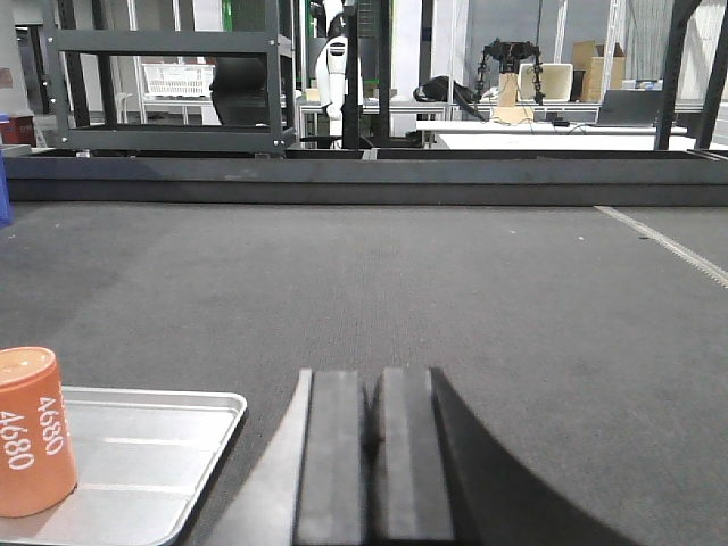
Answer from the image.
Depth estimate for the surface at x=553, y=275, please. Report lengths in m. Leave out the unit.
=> 0.664
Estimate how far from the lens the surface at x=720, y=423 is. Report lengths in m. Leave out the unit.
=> 0.390
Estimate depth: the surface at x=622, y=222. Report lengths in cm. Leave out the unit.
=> 89.1
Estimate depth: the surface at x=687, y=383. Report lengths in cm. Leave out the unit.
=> 43.9
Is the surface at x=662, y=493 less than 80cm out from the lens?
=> yes
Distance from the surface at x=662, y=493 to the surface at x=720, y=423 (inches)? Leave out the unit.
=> 4.0
